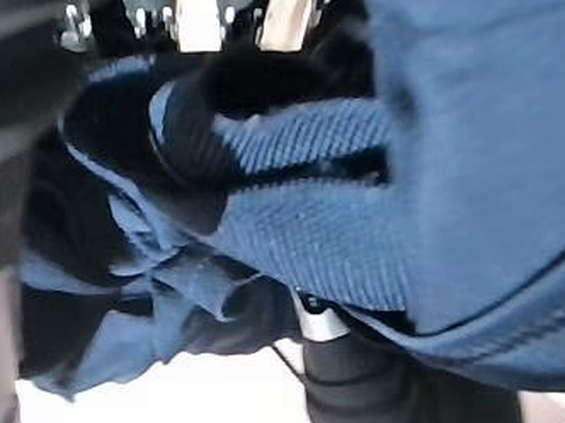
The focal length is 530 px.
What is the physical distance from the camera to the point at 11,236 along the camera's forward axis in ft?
0.314

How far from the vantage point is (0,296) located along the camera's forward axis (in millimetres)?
101

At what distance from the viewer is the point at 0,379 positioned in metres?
0.113

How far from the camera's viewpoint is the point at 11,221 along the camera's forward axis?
3.68 inches

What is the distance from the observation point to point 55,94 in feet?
0.272

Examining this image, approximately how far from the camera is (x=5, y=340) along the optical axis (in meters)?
0.109
